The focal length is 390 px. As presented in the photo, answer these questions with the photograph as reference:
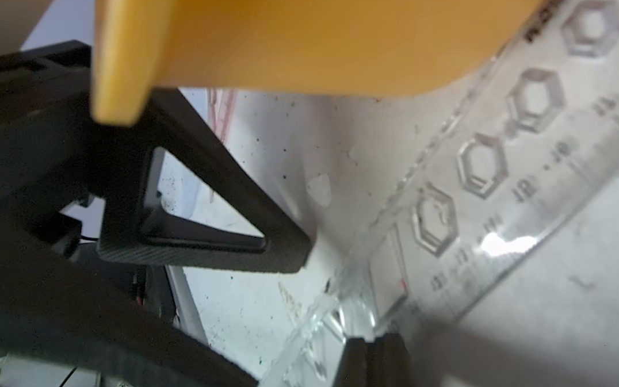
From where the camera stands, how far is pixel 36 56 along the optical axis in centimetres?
13.1

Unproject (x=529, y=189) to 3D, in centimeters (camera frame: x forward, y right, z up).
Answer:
(6.8, 4.2, 0.1)

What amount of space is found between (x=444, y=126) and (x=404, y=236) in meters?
0.029

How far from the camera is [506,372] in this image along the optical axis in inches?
2.97

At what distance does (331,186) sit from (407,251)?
4.1 cm

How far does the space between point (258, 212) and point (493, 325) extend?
86 mm

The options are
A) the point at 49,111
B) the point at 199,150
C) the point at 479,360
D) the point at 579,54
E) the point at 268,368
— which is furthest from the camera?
the point at 268,368

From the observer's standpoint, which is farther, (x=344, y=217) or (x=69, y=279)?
(x=344, y=217)

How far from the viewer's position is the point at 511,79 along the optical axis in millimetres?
70

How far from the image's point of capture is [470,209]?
0.081 metres

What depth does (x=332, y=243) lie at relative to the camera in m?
0.132

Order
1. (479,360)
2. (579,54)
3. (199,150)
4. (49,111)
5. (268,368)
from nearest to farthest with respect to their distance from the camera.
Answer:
(579,54) < (479,360) < (49,111) < (199,150) < (268,368)

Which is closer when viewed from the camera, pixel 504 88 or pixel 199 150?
pixel 504 88

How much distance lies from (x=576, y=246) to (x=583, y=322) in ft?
0.038

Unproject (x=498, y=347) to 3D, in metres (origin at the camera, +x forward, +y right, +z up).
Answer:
(0.077, 0.038, -0.028)

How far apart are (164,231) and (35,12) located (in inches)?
2.98

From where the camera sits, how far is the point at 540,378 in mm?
69

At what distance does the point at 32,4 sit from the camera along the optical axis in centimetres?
11.5

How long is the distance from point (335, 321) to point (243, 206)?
0.048 metres

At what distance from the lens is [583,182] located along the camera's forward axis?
2.33 inches

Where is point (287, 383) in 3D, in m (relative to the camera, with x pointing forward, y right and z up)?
(0.162, -0.007, -0.066)

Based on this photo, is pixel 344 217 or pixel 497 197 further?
pixel 344 217

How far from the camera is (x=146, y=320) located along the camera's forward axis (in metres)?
0.099
